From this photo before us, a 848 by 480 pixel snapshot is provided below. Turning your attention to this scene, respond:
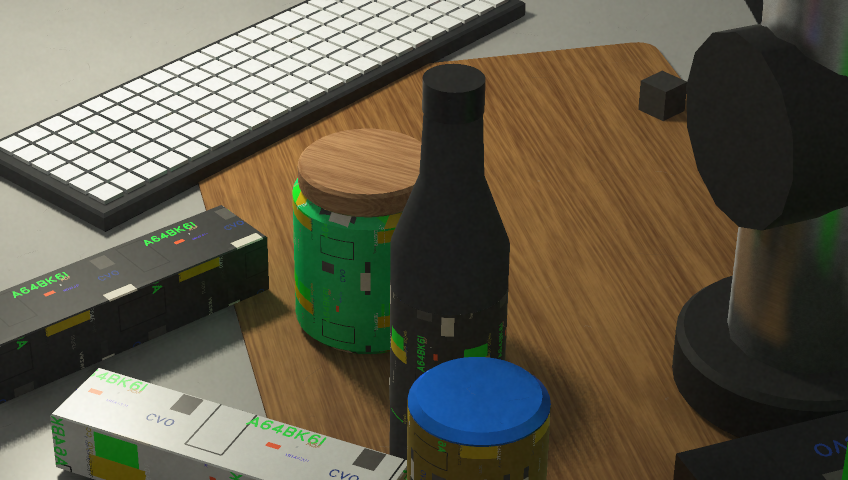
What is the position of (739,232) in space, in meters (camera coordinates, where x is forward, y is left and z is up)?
(1.048, -0.173, 0.004)

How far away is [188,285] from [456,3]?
17.76 inches

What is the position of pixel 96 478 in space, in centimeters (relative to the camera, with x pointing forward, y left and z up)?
(101.3, 17.3, -12.6)

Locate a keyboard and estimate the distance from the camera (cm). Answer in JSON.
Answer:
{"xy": [233, 100], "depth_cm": 134.9}

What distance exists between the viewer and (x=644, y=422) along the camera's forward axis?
3.487 feet

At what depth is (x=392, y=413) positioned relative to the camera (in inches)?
39.55

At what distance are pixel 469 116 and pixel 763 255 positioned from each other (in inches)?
8.17

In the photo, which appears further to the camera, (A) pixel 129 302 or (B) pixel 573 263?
(B) pixel 573 263

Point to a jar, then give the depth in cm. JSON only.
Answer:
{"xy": [350, 234], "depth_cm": 106.5}

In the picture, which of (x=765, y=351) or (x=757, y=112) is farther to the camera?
(x=765, y=351)

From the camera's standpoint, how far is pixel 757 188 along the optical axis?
0.977 metres

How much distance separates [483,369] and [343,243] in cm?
19.6

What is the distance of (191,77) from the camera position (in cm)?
137.7

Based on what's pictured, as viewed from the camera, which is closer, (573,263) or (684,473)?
(684,473)

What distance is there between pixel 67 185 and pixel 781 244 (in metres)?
0.488

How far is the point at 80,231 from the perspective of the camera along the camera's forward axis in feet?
4.036

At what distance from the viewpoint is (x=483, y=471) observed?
86.2 centimetres

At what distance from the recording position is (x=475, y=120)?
910 mm

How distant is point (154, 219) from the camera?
124.4 centimetres
